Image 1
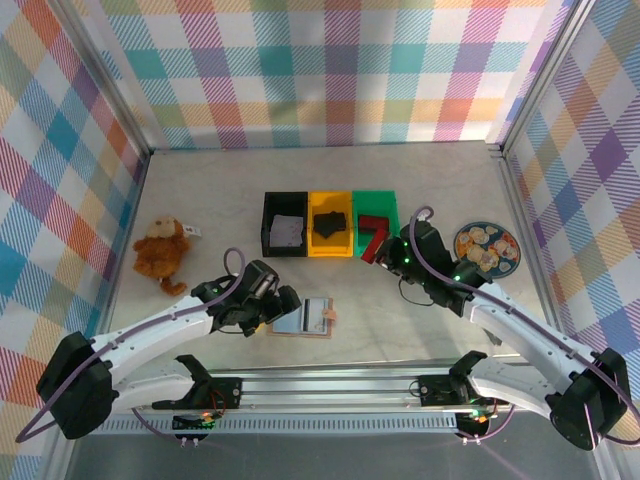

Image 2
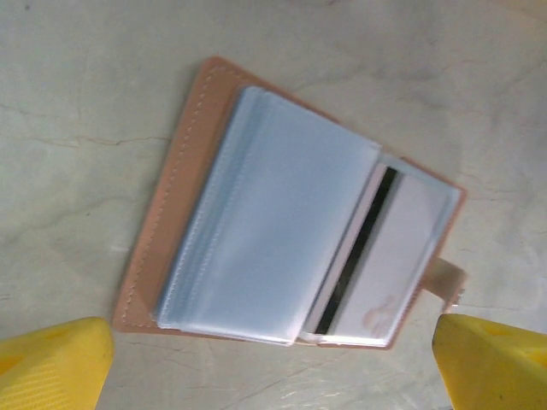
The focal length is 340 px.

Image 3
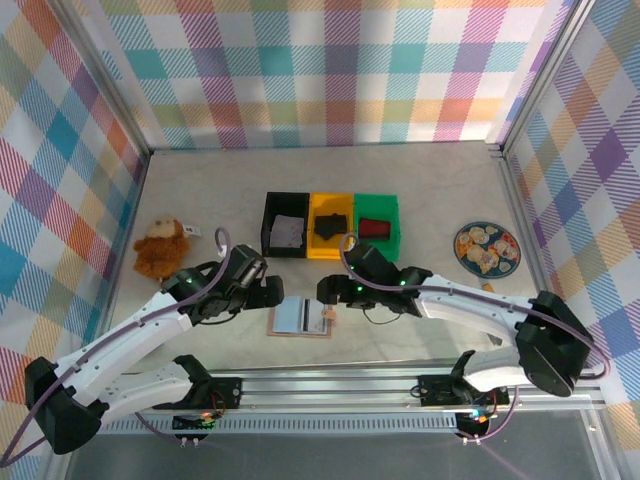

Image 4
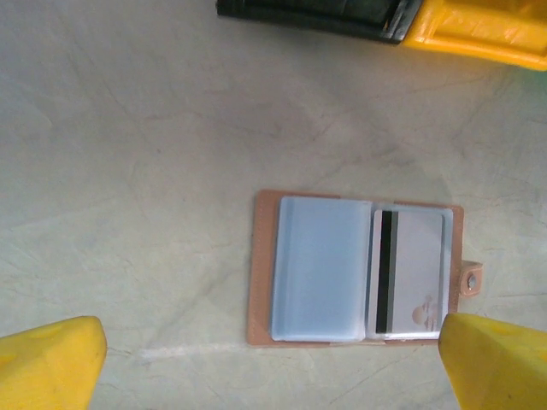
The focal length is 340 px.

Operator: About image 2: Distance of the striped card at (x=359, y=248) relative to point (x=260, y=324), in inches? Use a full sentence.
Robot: The distance of point (x=260, y=324) from the striped card at (x=359, y=248) is about 2.2in.
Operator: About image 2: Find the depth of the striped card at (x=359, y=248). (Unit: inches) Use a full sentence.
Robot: From where the picture was taken, the striped card at (x=359, y=248) is about 6.1in away.
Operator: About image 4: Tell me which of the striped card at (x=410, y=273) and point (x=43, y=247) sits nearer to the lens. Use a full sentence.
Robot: Measured from the camera, the closer of the striped card at (x=410, y=273) and point (x=43, y=247) is point (x=43, y=247).
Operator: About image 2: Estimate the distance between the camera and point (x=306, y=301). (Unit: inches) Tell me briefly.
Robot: The range from the camera to point (x=306, y=301) is 5.9in.
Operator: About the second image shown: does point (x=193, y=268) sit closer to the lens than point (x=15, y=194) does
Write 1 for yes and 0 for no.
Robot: 0
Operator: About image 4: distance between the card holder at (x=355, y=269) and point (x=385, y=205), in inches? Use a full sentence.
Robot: In the real scene, the card holder at (x=355, y=269) and point (x=385, y=205) are separated by 2.0in, point to point.
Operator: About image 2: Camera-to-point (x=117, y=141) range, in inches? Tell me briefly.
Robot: The distance from the camera to point (x=117, y=141) is 4.3in.
